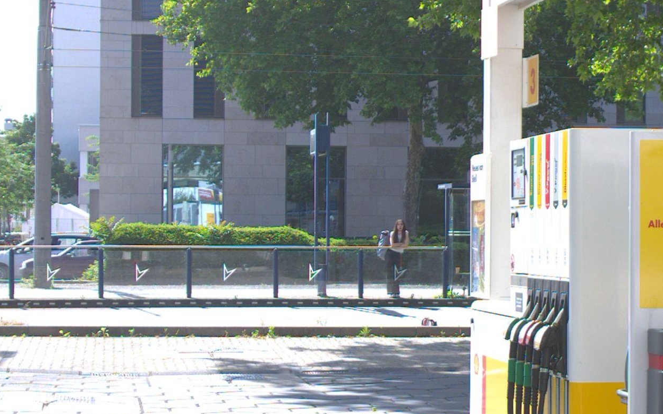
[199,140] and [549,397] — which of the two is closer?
[549,397]

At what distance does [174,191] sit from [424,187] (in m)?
14.6

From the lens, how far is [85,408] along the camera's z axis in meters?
14.9

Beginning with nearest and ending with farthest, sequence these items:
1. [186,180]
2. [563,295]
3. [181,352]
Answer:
1. [563,295]
2. [181,352]
3. [186,180]

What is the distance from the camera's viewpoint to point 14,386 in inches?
686

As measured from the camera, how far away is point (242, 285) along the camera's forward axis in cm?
4381

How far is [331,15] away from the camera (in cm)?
5965

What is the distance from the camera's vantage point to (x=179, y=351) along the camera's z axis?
71.1 ft

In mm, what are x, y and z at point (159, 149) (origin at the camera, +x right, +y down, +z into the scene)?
(-6975, -2298, 73857)

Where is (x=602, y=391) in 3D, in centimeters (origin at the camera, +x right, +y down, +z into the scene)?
(127, 86, 848)

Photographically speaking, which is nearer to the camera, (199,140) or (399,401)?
(399,401)

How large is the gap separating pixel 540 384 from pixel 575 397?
31 centimetres

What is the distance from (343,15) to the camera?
201 ft

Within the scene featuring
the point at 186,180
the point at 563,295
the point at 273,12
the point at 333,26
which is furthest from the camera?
the point at 186,180

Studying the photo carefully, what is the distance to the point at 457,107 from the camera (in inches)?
2406

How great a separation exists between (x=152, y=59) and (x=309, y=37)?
15958 mm

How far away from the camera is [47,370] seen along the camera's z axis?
1945 centimetres

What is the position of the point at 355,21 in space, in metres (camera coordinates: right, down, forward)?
(0.76, -5.90, 58.21)

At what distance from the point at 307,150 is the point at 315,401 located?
5861cm

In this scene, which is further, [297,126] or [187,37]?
[187,37]

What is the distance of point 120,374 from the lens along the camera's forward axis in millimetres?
19417

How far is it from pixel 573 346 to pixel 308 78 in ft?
169

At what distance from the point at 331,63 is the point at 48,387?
44.1 meters
